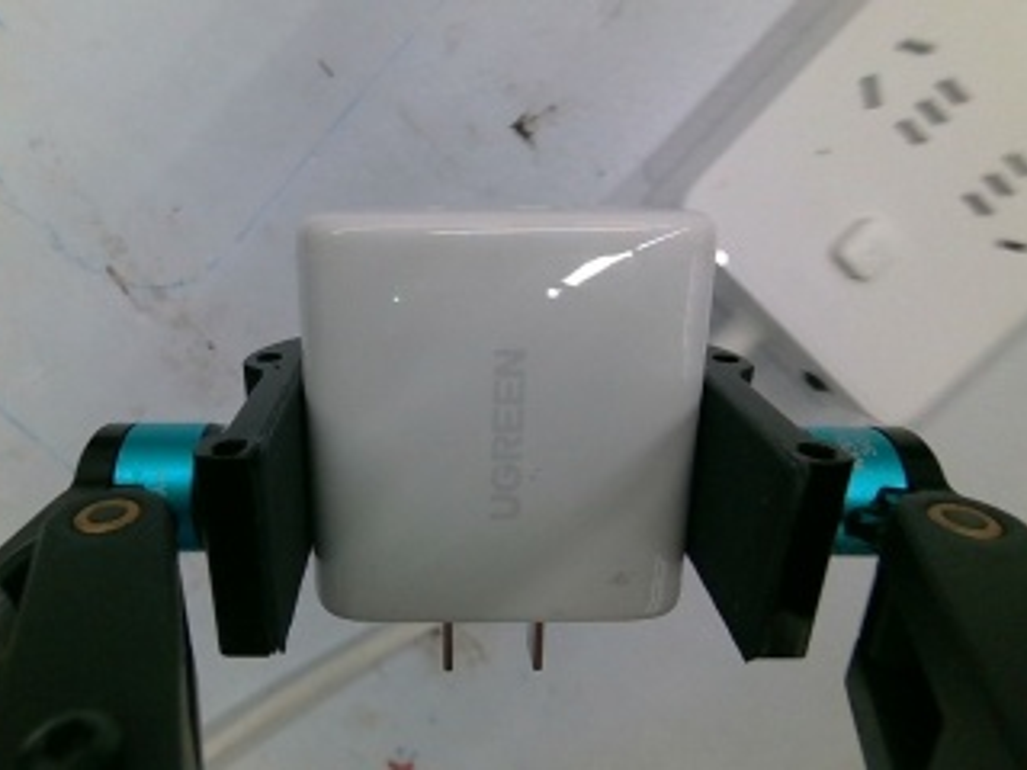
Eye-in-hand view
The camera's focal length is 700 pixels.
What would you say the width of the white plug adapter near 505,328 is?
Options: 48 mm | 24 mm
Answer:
48 mm
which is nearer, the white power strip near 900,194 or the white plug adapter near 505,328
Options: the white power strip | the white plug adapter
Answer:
the white plug adapter
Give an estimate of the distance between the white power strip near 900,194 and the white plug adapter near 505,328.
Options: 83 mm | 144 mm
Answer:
144 mm
